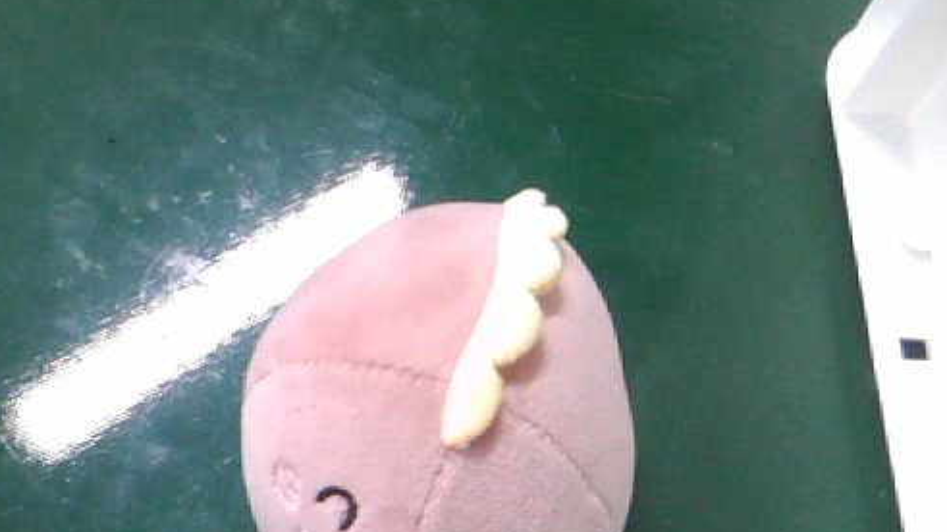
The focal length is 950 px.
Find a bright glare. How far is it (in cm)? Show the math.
Location: (105, 376)
Edge pixels: (15, 444), (393, 170)
Span in pixels = sqrt((393 - 15)^2 + (444 - 170)^2) = 467 px
Actual span ≈ 12.9 cm
Distance = focal length * actual span / span in pixels = 950 * 12.9 / 467 = 26.2 cm
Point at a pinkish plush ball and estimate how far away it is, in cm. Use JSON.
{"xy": [436, 413], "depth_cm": 16.4}
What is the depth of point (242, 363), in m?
0.253
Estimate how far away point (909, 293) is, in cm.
24.5
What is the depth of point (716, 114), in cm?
28.3
